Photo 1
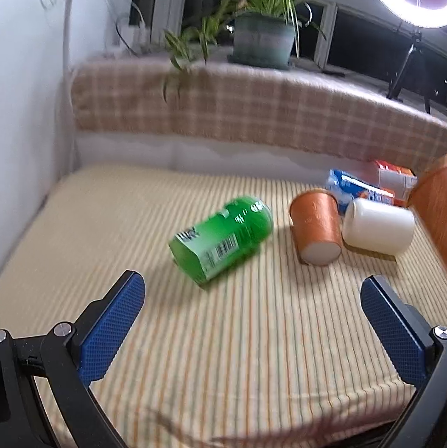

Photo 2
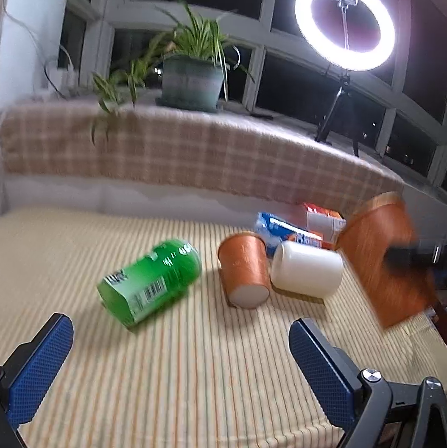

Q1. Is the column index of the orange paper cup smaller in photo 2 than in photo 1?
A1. yes

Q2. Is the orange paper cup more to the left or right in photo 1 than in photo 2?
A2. right

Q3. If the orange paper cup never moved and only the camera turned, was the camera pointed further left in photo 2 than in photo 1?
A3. no

